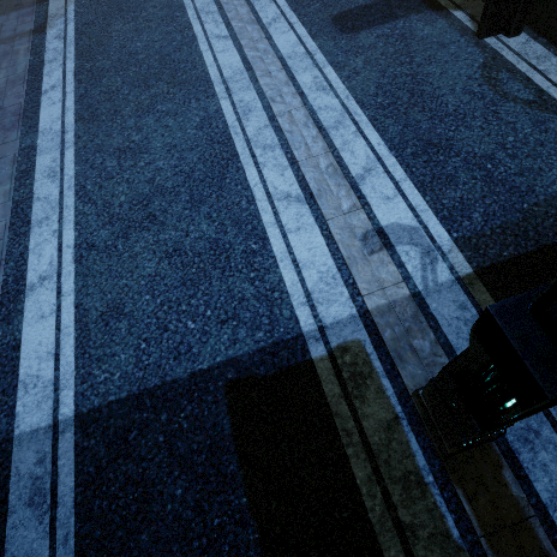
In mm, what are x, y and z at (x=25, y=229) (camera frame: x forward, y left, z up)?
(6165, 4017, 800)

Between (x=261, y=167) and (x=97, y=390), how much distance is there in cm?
385

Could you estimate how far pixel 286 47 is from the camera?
756cm

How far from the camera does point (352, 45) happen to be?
7247 mm

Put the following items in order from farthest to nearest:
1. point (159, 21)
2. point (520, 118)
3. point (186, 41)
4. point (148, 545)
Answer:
point (159, 21), point (186, 41), point (520, 118), point (148, 545)

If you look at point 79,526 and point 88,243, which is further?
point 88,243

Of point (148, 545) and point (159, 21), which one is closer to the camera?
point (148, 545)

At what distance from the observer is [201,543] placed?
3875mm

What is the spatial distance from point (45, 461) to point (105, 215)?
3404mm

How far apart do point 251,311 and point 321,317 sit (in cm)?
88

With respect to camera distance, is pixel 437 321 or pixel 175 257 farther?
pixel 175 257

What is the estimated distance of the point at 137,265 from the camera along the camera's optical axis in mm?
5503

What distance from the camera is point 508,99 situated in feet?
19.5

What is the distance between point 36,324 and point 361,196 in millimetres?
4823

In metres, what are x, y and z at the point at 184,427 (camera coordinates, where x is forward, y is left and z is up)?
(4.38, 1.02, -1.61)

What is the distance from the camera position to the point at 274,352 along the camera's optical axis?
182 inches

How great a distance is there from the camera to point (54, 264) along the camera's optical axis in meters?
5.74

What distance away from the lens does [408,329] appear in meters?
4.46

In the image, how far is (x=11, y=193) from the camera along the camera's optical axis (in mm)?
6626

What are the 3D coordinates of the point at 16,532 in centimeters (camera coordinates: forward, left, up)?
(418, 264, -254)

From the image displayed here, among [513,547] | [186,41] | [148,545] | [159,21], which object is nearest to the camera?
[513,547]

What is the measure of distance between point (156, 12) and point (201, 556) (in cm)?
1077

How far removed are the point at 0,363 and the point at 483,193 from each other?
6776 mm
